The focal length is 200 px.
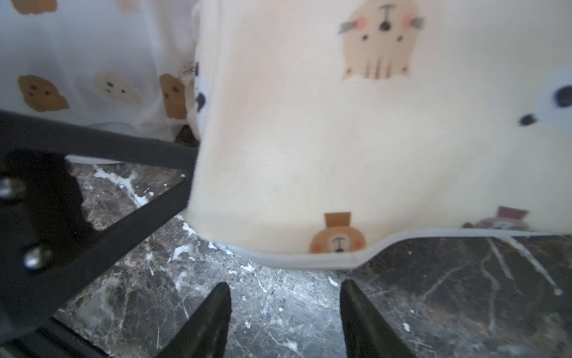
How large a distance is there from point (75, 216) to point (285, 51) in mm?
110

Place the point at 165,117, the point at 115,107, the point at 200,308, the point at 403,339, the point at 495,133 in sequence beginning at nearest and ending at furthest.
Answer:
the point at 200,308
the point at 495,133
the point at 403,339
the point at 165,117
the point at 115,107

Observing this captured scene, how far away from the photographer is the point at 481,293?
0.137m

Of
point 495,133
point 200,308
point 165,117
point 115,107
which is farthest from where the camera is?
point 115,107

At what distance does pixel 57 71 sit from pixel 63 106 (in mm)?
34

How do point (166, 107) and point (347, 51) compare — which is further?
point (166, 107)

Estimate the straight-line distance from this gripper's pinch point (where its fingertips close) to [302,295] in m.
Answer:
0.082

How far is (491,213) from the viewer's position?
4.23 inches

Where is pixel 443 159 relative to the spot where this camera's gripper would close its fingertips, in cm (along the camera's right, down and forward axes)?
(8.2, -6.0, 0.8)

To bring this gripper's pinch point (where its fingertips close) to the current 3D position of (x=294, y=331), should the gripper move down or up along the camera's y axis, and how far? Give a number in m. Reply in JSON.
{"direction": "down", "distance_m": 0.066}

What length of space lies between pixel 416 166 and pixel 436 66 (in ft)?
0.151

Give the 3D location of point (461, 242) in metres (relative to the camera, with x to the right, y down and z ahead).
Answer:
(0.127, 0.042, 0.143)

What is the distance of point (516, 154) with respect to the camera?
3.94 inches

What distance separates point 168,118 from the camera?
0.553 ft

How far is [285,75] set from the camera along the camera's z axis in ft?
0.287

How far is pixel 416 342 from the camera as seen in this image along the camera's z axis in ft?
0.471

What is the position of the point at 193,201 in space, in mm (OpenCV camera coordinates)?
(-41, 10, 92)

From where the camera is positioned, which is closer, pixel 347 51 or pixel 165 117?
pixel 347 51

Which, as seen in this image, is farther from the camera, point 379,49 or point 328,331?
point 328,331

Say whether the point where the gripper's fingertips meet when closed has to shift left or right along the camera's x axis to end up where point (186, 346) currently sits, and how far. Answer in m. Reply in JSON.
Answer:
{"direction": "left", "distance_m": 0.030}

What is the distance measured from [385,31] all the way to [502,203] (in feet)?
0.341

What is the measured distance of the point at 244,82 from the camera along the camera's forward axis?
89 millimetres

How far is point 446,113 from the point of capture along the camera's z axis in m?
0.098

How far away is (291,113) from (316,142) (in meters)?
0.016

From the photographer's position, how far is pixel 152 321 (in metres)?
0.199

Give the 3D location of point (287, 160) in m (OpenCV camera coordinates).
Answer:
(0.002, -0.007, 0.088)

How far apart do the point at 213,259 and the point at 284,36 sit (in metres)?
0.176
